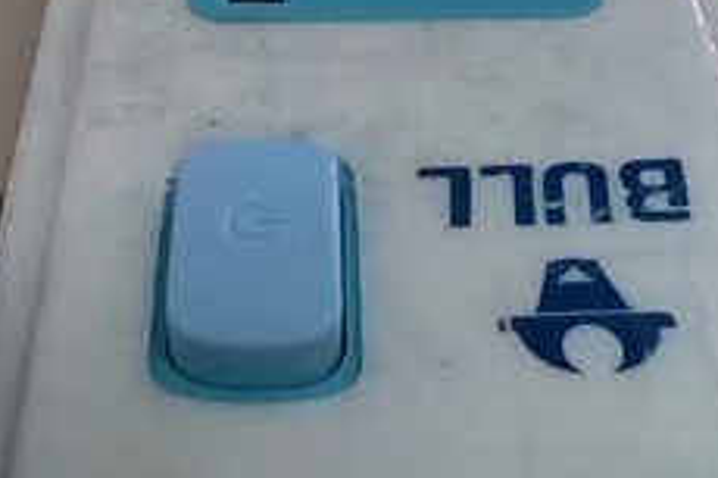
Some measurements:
Prompt: Which side of the pale blue switch is the power strip on in the image, left or right?
Response: right

Prompt: Determine whether the pale blue switch is down or up from the power strip in the image.
Response: down

Prompt: At a 2.6 cm opening, is the pale blue switch narrow enough for the gripper fingers?
Response: yes

